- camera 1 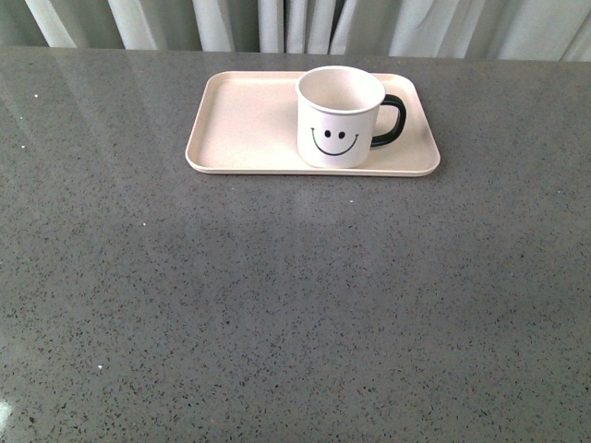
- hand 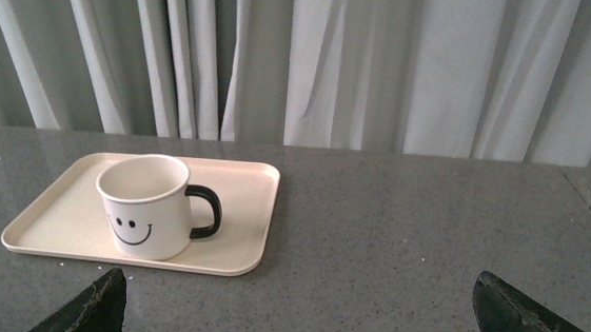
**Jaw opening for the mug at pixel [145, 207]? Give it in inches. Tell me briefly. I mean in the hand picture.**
Approximately 4.1 inches.

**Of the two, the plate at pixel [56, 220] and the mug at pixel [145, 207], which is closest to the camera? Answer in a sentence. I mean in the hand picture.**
The mug is in front.

